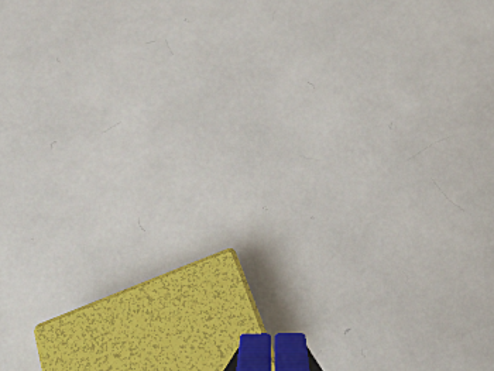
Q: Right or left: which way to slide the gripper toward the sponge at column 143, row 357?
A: left
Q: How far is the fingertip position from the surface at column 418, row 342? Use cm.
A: 13.3 cm
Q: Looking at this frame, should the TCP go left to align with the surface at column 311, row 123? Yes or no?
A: no
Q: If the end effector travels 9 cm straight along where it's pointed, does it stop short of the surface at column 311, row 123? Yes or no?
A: yes
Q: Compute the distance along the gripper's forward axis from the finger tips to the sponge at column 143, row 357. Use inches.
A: 2.8 in
